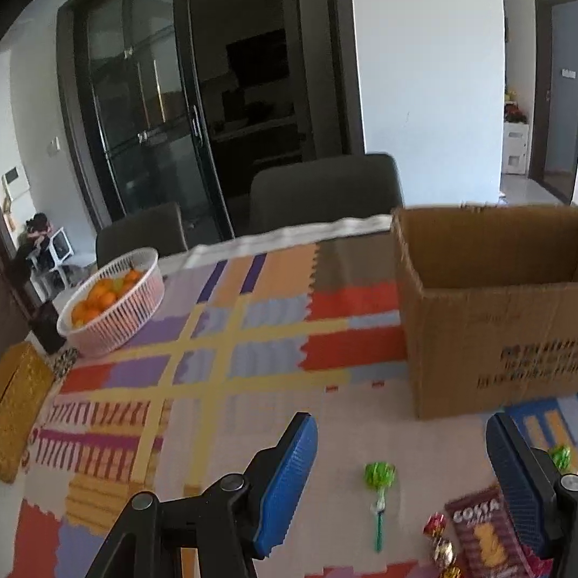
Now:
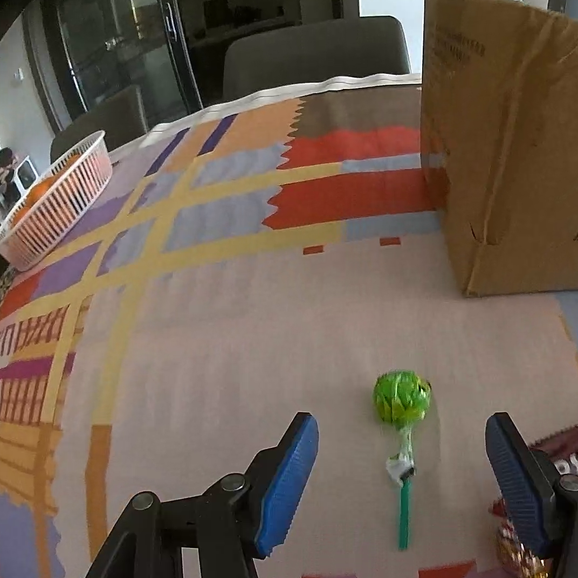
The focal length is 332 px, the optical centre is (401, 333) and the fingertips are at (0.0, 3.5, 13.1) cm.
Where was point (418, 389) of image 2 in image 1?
[387, 469]
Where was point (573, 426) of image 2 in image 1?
[479, 491]
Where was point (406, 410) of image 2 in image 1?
[381, 480]
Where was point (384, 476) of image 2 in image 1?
[368, 515]
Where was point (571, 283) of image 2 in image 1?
[491, 405]
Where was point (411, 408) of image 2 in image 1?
[384, 480]
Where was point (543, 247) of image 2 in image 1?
[458, 392]
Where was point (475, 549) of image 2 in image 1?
[418, 554]
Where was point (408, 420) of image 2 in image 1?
[382, 485]
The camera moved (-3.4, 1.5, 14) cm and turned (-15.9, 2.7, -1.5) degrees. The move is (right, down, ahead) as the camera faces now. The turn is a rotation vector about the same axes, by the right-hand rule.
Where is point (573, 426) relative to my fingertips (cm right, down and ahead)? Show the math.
Same point in image 1: (479, 491)
Lens distortion: too large to triangulate
Depth ≈ 14.7 cm
Right of the camera ≈ 8.7 cm
Down from the camera ≈ 4.7 cm
Offset = (right, down, depth) − fingertips = (8.7, 4.7, 14.7) − (0.0, 3.5, 13.1) = (8.7, 1.2, 1.6) cm
Between the fingers? no
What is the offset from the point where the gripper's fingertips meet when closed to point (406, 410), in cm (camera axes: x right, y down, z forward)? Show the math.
Same point in image 1: (381, 480)
Lens distortion: too large to triangulate
Depth ≈ 13.4 cm
Right of the camera = (x − centre x) × depth ÷ focal length = (406 − 401) × 13.4 ÷ 332 = 0.2 cm
Down from the camera = (y − centre y) × depth ÷ focal length = (410 − 333) × 13.4 ÷ 332 = 3.1 cm
Offset = (right, down, depth) − fingertips = (0.2, 3.1, 13.4) − (0.0, 3.5, 13.1) = (0.2, -0.4, 0.3) cm
Between the fingers? yes
